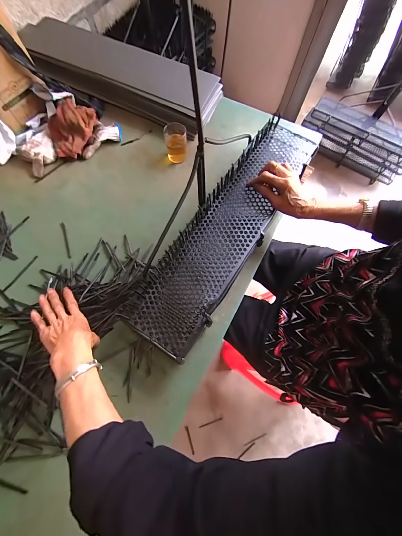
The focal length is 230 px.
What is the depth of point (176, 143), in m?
0.594
